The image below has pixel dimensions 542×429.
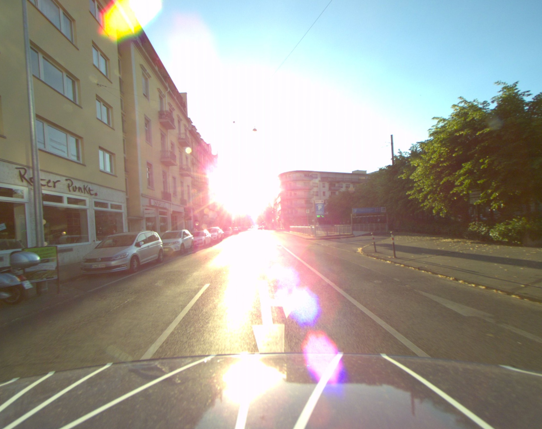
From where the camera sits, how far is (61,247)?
11067 millimetres

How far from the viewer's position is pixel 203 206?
4014 cm

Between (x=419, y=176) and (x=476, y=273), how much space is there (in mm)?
11102

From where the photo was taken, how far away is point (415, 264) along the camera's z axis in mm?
9272

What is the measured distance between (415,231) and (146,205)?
24.9m

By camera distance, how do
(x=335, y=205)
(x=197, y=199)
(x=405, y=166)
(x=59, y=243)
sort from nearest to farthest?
(x=59, y=243) < (x=405, y=166) < (x=197, y=199) < (x=335, y=205)

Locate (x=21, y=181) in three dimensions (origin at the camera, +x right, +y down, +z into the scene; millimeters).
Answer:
(-9997, -1298, 9322)

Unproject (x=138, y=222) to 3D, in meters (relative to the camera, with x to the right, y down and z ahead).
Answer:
(-10.80, 0.64, 19.16)

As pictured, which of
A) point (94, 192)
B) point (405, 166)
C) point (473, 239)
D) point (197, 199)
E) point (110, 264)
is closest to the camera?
point (110, 264)

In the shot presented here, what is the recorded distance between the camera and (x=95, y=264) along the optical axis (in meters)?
8.18

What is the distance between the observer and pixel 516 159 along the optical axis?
38.7 ft

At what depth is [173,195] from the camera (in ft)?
89.5

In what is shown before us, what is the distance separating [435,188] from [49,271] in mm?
19120

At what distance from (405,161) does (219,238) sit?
70.5ft

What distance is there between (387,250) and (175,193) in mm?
23646

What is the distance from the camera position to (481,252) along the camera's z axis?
1089cm

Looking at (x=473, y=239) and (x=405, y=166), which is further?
(x=405, y=166)

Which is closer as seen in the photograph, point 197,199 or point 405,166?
point 405,166

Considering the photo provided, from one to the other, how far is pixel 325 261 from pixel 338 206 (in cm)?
3867

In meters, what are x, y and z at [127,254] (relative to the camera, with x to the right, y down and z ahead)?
(-5.43, 1.49, 8.84)

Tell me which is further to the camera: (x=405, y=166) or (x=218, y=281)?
(x=405, y=166)

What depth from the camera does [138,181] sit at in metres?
19.3

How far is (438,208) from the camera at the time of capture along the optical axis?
16.3 meters
